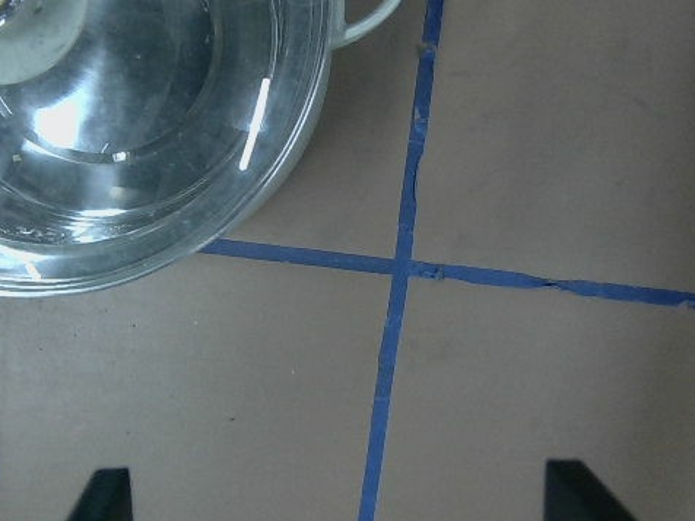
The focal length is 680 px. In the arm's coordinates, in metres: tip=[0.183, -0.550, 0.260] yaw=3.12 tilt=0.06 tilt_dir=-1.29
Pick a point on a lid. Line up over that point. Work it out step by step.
Lid: pixel (73, 79)
Spot straight below the gripper: (311, 303)
Offset right in the image ~ -0.127 m
Offset up in the image ~ 0.133 m
Image right, in the arm's axes = (cos(yaw), sin(yaw)) = (cos(3.12), sin(3.12)) = (-1.000, 0.022)
Image up, in the arm's axes = (-sin(yaw), cos(yaw)) = (-0.022, -1.000)
Move = offset right * image right + offset up * image up = -0.127 * (-1.000, 0.022) + 0.133 * (-0.022, -1.000) = (0.124, -0.136) m
Target = tip + move = (0.183, -0.550) + (0.124, -0.136) = (0.307, -0.686) m
Length of the move = sqrt(0.124**2 + (-0.136)**2) = 0.184 m
Lined up to begin with (within 0.02 m)? 0.184 >= 0.02, so no
